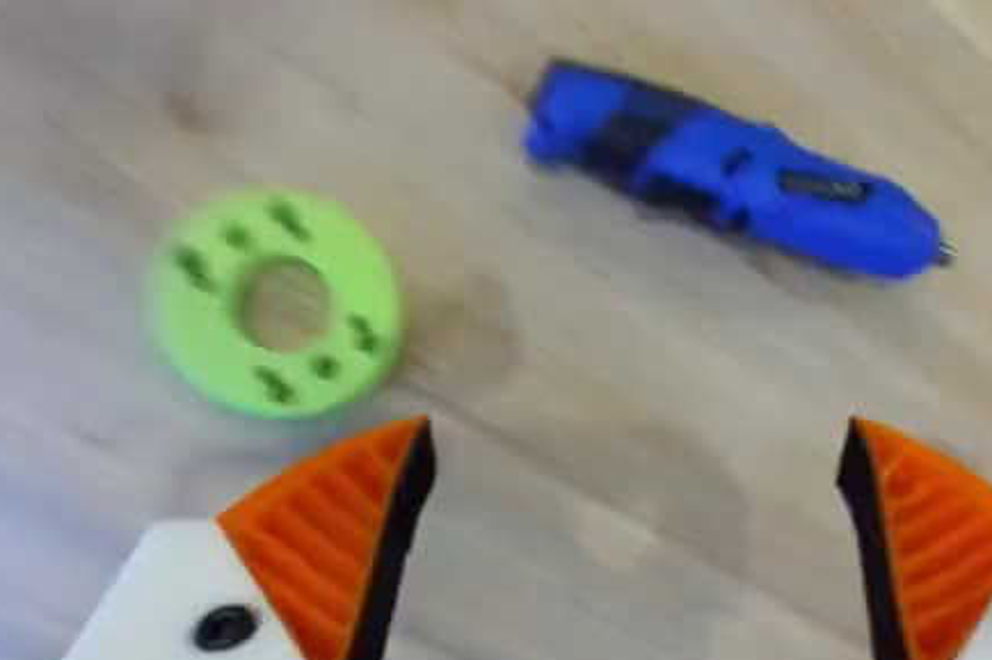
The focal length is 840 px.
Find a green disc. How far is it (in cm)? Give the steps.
Location: (257, 229)
Endpoints: (277, 192), (277, 416)
Size in the image = 416 - 192 = 224 px
Real size ~ 8.6 cm
Depth = focal length * real size / size in the image = 840 * 8.6 / 224 = 32.2 cm
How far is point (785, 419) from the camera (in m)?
0.41
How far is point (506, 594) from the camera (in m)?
0.37
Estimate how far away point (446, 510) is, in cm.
36.1
